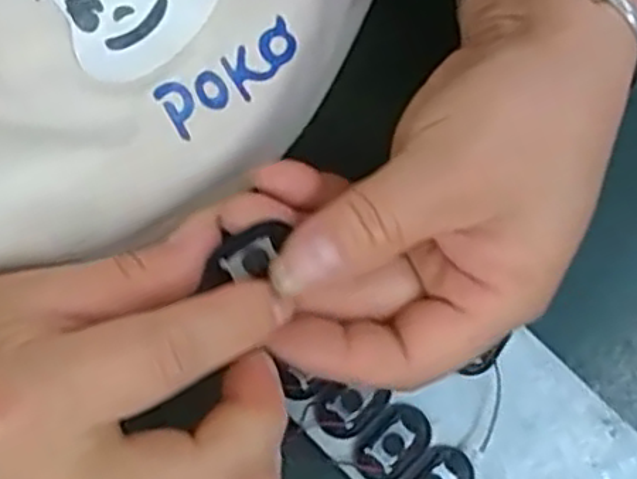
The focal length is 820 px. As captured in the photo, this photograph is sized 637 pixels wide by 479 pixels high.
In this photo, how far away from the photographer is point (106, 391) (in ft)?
0.627

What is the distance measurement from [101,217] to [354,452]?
4.52 inches

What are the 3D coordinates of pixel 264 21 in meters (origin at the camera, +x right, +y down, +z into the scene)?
(-0.015, -0.061, 0.233)

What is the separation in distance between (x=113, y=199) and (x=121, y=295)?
0.150 ft

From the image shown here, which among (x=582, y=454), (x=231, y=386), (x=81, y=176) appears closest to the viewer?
(x=231, y=386)

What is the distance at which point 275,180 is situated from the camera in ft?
0.811

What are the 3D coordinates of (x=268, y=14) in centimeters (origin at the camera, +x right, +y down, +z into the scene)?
(-1.4, -6.3, 23.1)

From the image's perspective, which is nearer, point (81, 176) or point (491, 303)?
point (491, 303)

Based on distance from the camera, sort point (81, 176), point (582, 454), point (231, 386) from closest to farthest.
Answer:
point (231, 386) → point (81, 176) → point (582, 454)

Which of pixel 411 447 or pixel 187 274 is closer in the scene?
pixel 187 274

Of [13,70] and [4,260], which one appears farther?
[4,260]

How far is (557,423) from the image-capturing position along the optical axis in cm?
27.8

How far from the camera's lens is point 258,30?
0.769ft

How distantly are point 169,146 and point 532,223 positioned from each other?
11.2 centimetres

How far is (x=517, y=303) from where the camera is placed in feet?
0.716

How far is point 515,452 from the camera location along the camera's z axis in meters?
0.277

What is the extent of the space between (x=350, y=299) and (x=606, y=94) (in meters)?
0.091

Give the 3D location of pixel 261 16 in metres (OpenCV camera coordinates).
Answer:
(-0.016, -0.063, 0.232)

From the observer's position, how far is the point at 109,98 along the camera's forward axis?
239mm

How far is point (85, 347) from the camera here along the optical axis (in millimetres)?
194

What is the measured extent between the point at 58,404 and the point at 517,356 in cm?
16.0

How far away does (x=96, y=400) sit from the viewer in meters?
0.190

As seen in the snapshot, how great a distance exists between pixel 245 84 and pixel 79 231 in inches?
2.71
